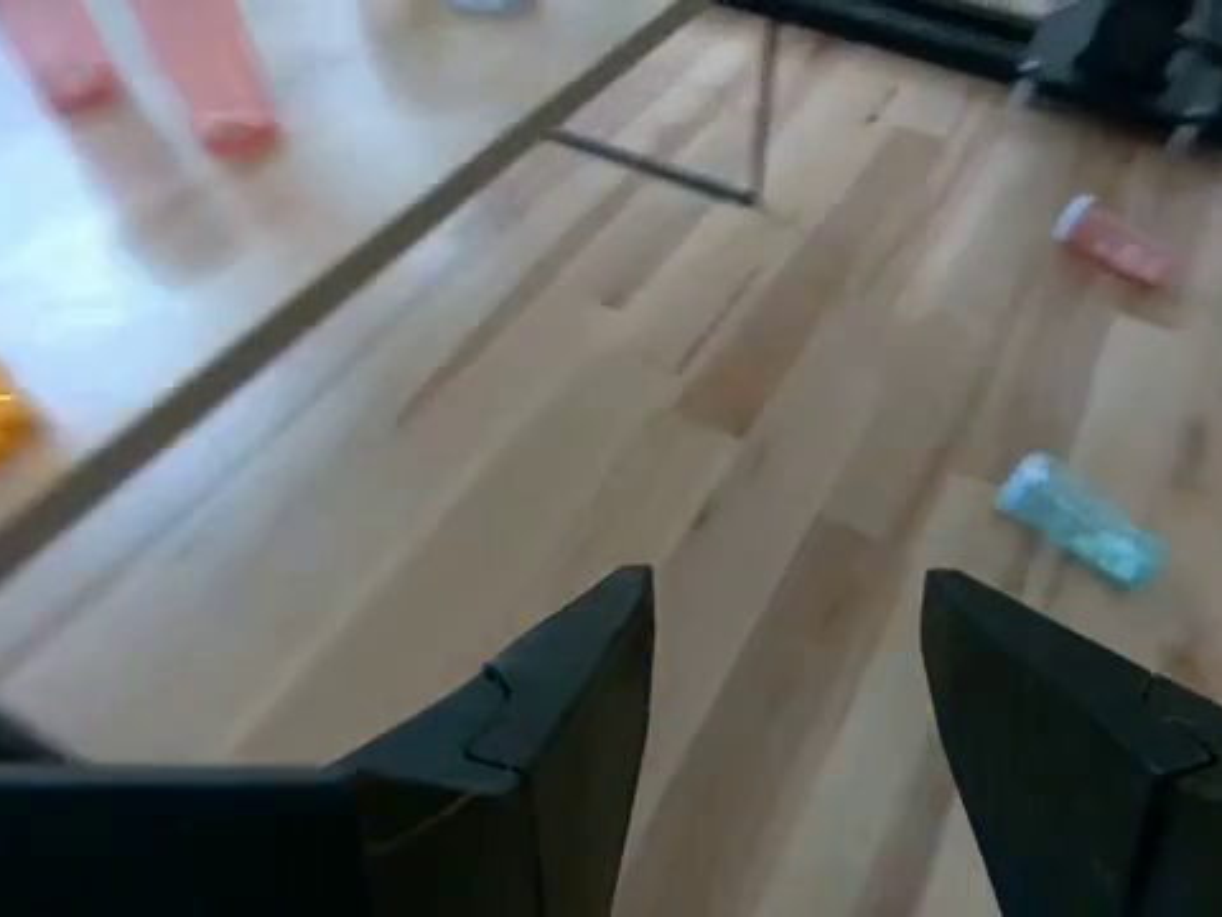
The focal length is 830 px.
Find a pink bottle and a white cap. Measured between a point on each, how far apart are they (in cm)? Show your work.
Pink bottle: pixel (199, 42), depth: about 22.0 cm
White cap: pixel (1083, 202), depth: about 44.6 cm
Difference across the image: about 33.6 cm
Depth difference = 44.6 - 22.0 = 22.6 cm
Straight-line distance = sqrt(difference across the image^2 + depth difference^2) = sqrt(33.6^2 + 22.6^2) = 40.5 cm
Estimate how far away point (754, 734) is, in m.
0.29
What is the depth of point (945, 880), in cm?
26.2
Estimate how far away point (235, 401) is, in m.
0.37
